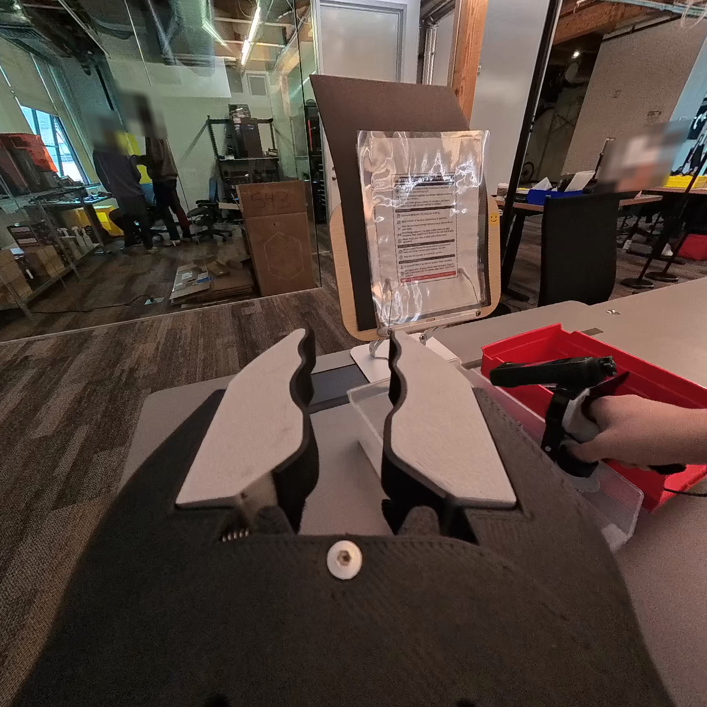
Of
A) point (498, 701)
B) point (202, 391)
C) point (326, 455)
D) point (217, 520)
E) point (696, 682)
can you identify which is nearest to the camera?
point (498, 701)

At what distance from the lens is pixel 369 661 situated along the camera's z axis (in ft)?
0.131

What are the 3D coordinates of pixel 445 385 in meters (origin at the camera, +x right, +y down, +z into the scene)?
(0.029, 0.010, 0.094)

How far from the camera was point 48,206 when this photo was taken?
363.6 cm

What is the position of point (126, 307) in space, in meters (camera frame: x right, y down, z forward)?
(-2.138, -0.435, 2.793)

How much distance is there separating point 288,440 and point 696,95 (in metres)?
8.447

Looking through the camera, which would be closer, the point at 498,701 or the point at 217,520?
the point at 498,701

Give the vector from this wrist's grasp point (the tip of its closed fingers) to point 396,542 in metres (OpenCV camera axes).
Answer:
(0.008, 0.042, -0.092)

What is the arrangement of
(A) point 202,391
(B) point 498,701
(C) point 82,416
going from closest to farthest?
(B) point 498,701 < (A) point 202,391 < (C) point 82,416

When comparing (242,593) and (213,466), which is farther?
(213,466)

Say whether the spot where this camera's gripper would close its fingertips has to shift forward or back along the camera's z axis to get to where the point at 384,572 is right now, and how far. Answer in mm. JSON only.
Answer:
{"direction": "back", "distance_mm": 96}

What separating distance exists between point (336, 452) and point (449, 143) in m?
0.547

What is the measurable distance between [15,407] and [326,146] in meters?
3.678

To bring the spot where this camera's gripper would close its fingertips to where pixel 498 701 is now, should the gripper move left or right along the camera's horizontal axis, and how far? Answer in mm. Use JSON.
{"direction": "right", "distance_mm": 18}

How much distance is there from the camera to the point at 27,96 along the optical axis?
171.75 inches

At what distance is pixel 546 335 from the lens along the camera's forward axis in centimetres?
60.3

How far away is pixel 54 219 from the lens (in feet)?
12.262

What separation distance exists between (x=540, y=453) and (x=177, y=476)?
8.6 cm

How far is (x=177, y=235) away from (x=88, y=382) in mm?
3658

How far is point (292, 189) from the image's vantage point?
8.142ft

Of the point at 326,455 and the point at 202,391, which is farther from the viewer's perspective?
the point at 202,391

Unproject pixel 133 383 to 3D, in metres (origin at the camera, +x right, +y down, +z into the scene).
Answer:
(-1.340, 0.185, 1.806)

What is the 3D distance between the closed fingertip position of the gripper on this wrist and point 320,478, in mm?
358

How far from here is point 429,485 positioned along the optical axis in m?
0.065

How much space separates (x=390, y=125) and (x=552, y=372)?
1.560 ft

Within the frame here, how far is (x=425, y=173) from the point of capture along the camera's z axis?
499 millimetres

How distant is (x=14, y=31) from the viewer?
362.8 centimetres
